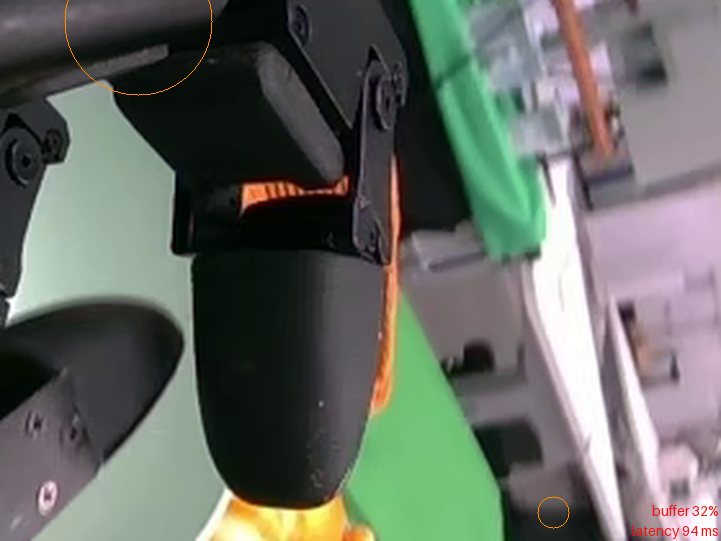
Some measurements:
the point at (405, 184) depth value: 1.1 metres.
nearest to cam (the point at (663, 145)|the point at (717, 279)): The point at (663, 145).
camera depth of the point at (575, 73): 1.2 metres.
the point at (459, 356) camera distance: 2.4 metres.
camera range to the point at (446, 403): 0.9 metres.
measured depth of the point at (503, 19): 1.1 metres.
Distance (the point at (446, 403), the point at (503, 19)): 0.4 metres.
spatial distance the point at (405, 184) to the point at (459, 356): 1.3 metres.
